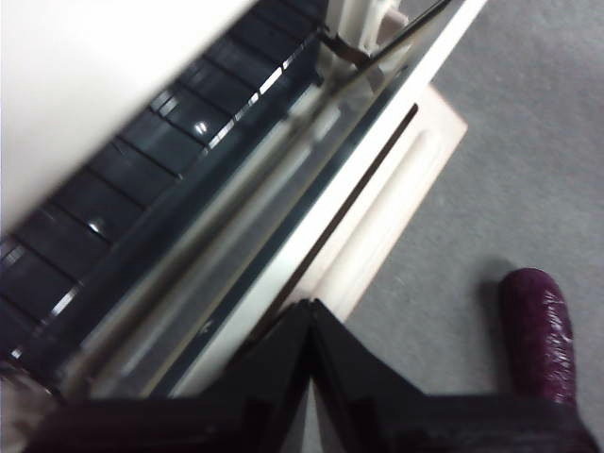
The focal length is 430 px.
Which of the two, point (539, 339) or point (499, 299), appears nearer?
point (539, 339)

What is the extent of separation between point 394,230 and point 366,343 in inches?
6.14

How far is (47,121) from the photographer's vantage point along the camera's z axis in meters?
0.21

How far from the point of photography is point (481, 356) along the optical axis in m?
0.30

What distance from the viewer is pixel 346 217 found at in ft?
0.45

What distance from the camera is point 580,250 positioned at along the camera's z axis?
0.34 m

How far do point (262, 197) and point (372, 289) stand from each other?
0.10 meters

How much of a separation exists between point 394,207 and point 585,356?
0.804 feet

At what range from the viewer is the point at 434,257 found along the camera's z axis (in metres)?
0.32

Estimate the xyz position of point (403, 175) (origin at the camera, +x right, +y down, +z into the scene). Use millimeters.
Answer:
(36, -20, 162)

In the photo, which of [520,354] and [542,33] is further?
[542,33]

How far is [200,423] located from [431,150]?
141 millimetres

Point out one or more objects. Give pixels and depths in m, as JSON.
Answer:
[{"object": "handle", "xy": [396, 198], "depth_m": 0.160}]

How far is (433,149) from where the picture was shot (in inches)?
6.64

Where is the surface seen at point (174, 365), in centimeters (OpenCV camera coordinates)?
(-3.5, 3.6, 11.3)

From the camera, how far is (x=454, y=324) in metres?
0.31

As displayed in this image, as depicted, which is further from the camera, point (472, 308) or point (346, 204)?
point (472, 308)

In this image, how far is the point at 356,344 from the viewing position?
9.8 cm
